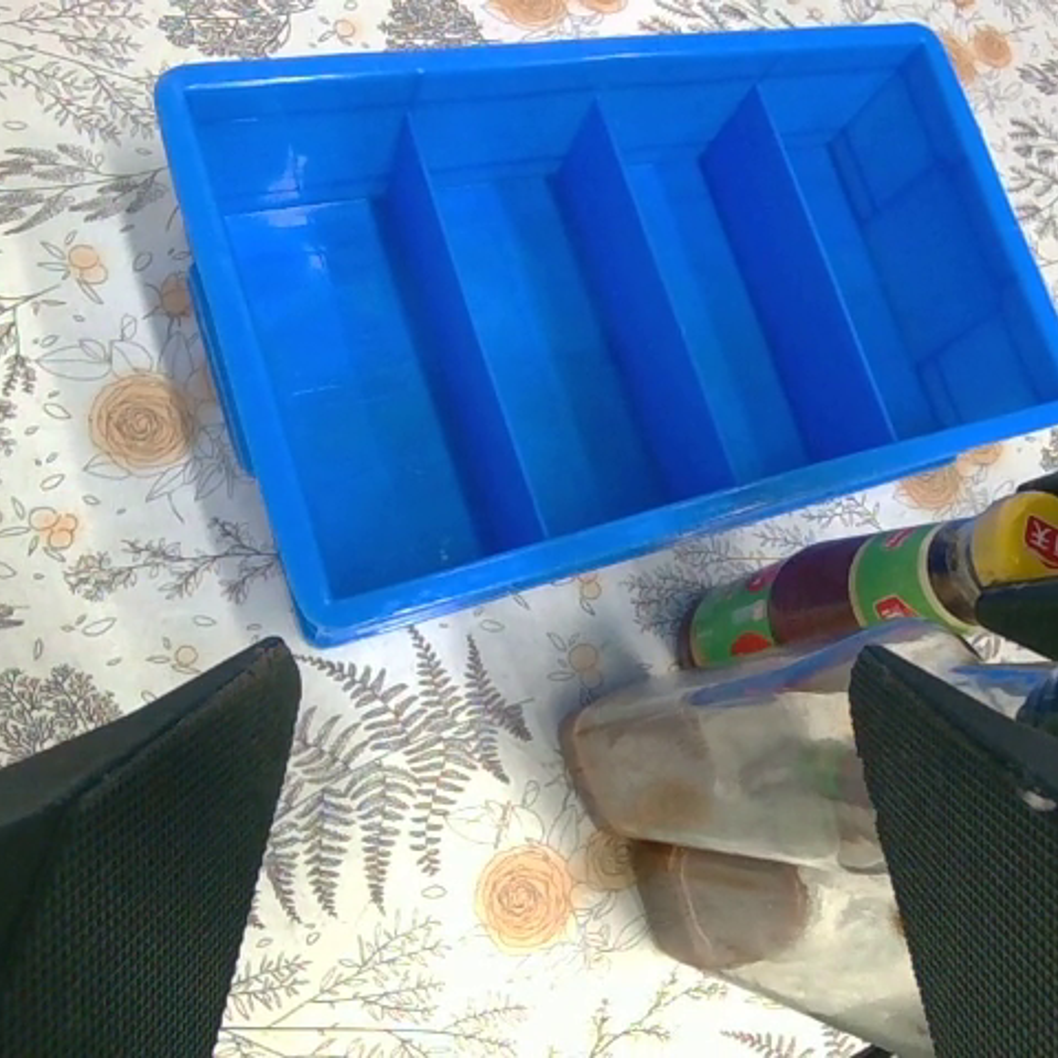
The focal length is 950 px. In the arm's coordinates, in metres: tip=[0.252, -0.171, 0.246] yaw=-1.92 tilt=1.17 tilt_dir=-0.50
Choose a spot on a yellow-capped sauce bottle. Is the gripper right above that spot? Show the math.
Yellow-capped sauce bottle: at (856, 583)
Spot straight below the gripper: (385, 743)
Gap right in the picture ≈ 0.132 m
Gap up in the picture ≈ 0.047 m
Picture right, in the arm's axes = (cos(yaw), sin(yaw)) = (cos(-1.92), sin(-1.92)) = (-0.342, -0.940)
Picture up, in the arm's axes = (-sin(yaw), cos(yaw)) = (0.940, -0.342)
Move = gap right × picture right + gap up × picture up = 0.132 × (-0.342, -0.940) + 0.047 × (0.940, -0.342) = (-0.001, -0.140) m
Goal = tip + move = (0.252, -0.171) + (-0.001, -0.140) = (0.251, -0.311) m
Distance to move = √((-0.001)² + (-0.140)²) = 0.140 m
Lined up (within 0.02 m)? 0.140 ≥ 0.02, so no
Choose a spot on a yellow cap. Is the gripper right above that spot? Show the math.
Yellow cap: at (1030, 541)
Spot straight below the gripper: (385, 743)
Gap right in the picture ≈ 0.142 m
Gap up in the picture ≈ 0.044 m
Picture right, in the arm's axes = (cos(yaw), sin(yaw)) = (cos(-1.92), sin(-1.92)) = (-0.342, -0.940)
Picture up, in the arm's axes = (-sin(yaw), cos(yaw)) = (0.940, -0.342)
Move = gap right × picture right + gap up × picture up = 0.142 × (-0.342, -0.940) + 0.044 × (0.940, -0.342) = (-0.007, -0.149) m
Goal = tip + move = (0.252, -0.171) + (-0.007, -0.149) = (0.245, -0.320) m
Distance to move = √((-0.007)² + (-0.149)²) = 0.149 m
Lined up (within 0.02 m)? 0.149 ≥ 0.02, so no
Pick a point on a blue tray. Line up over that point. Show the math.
Blue tray: at (616, 281)
Spot straight below the gripper: (385, 743)
Gap right in the picture ≈ 0.086 m
Gap up in the picture ≈ 0.200 m
Picture right, in the arm's axes = (cos(yaw), sin(yaw)) = (cos(-1.92), sin(-1.92)) = (-0.342, -0.940)
Picture up, in the arm's axes = (-sin(yaw), cos(yaw)) = (0.940, -0.342)
Move = gap right × picture right + gap up × picture up = 0.086 × (-0.342, -0.940) + 0.200 × (0.940, -0.342) = (0.159, -0.149) m
Goal = tip + move = (0.252, -0.171) + (0.159, -0.149) = (0.411, -0.320) m
Distance to move = √(0.159² + (-0.149)²) = 0.218 m
Lined up already (within 0.02 m)? 0.218 ≥ 0.02, so no
